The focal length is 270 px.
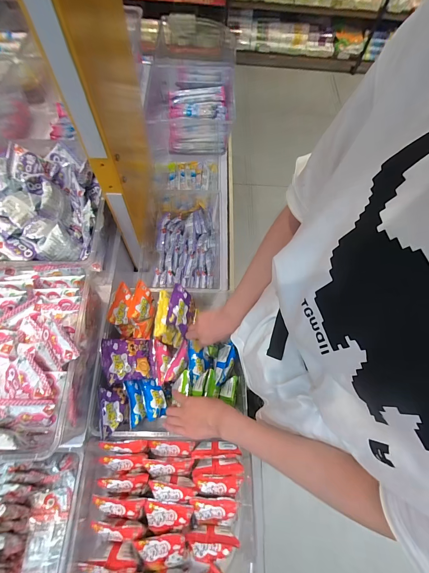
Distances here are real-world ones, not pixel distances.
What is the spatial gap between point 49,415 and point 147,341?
9.71 inches

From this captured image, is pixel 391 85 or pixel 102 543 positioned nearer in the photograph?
pixel 391 85

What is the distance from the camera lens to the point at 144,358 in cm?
57.8

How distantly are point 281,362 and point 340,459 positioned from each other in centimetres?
13.4

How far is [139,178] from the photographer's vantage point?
94.5 cm

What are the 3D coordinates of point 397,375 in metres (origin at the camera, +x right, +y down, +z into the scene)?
(0.126, 0.061, 0.183)

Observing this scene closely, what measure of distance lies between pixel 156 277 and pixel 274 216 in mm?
1439

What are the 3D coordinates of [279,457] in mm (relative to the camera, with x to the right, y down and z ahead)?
(89, 234, 364)

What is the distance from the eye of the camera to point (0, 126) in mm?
733

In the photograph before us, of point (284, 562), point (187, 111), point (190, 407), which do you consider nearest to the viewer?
point (190, 407)

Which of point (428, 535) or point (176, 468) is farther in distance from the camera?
point (176, 468)

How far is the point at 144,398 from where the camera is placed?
567 millimetres

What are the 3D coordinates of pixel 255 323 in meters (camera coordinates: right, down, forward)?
(0.071, 0.065, 0.462)

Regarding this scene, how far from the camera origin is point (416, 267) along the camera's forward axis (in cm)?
16.7

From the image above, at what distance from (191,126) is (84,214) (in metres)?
0.657

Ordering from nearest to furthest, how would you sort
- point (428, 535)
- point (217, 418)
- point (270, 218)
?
point (428, 535) < point (217, 418) < point (270, 218)

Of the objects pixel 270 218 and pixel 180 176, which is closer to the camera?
pixel 180 176

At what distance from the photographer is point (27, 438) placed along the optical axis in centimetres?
42.1

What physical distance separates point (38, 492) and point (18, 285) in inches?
16.26

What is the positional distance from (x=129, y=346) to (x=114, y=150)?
73.3 centimetres

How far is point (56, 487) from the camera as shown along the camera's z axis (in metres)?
0.522

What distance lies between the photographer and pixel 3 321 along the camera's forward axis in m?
0.450

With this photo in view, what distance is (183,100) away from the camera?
3.497 ft
